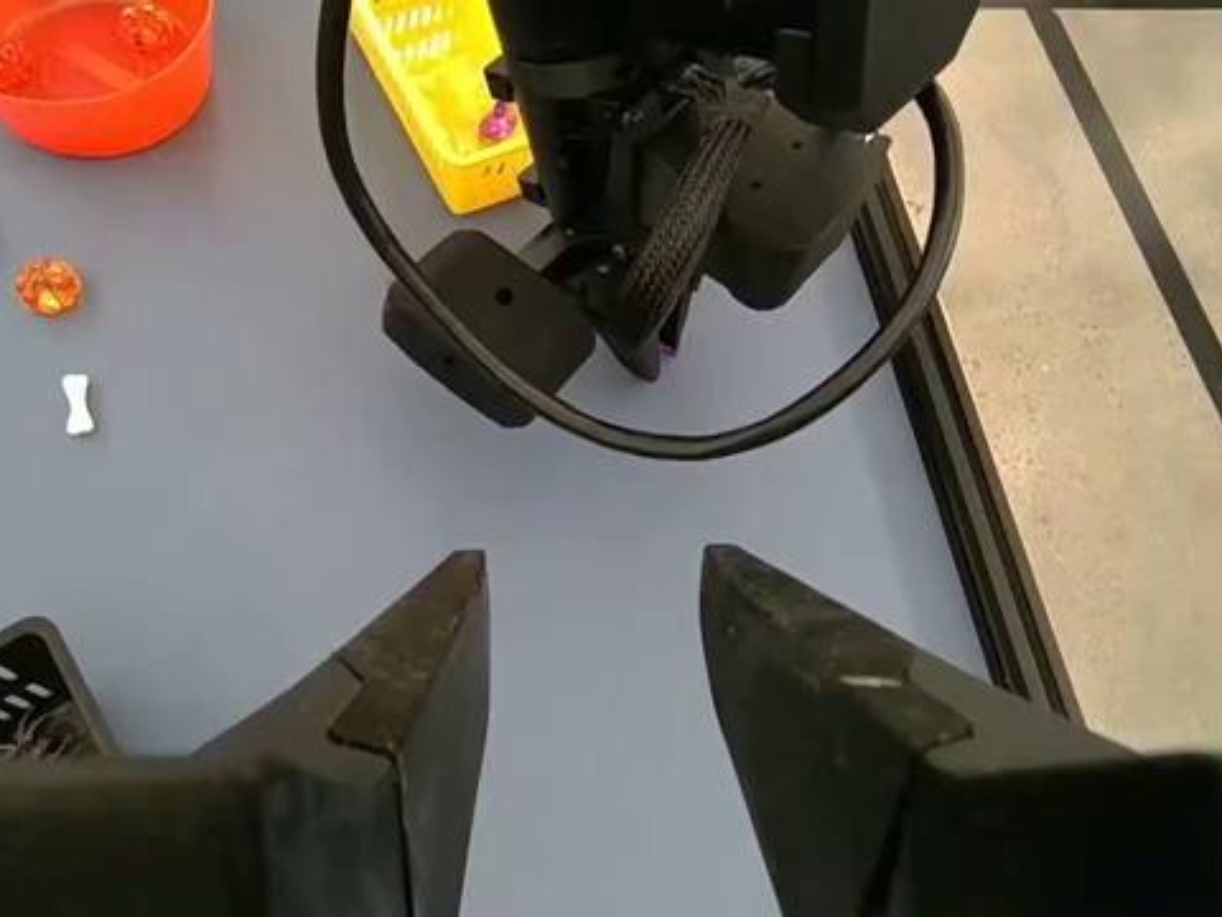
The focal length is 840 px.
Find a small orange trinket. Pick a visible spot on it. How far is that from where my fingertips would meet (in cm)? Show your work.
Where the fingertips would meet: pixel (588, 598), depth ≈ 10.9 cm
Small orange trinket: pixel (47, 278), depth ≈ 33.6 cm
Forward = object depth - fingertip depth = 33.6 - 10.9 = 22.7 cm
Right of the fingertips ≈ -19.7 cm
Down from the fingertips ≈ -9.0 cm
Total distance = √(forward² + right² + down²) = √(22.7² + (-19.7)² + (-9.0)²) = 31.4 cm
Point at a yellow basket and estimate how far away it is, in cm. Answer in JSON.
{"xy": [426, 39], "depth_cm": 40.2}
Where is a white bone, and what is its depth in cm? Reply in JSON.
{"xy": [75, 383], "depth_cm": 32.8}
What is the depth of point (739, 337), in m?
0.378
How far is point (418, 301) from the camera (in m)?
0.259
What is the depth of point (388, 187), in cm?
38.4
